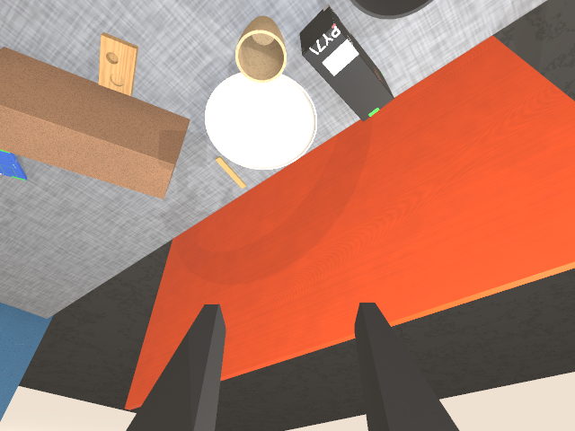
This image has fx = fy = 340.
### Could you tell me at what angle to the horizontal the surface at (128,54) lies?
0°

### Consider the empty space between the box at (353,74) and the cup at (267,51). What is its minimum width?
2 centimetres

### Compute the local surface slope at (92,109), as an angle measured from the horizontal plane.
90°

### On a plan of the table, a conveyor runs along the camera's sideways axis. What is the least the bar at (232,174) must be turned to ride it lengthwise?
59°

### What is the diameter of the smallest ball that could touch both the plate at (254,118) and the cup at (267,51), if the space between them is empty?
2 centimetres

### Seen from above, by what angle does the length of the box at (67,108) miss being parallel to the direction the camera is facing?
63°

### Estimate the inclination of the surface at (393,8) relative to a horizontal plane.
89°

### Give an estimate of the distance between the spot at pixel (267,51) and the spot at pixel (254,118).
11 centimetres

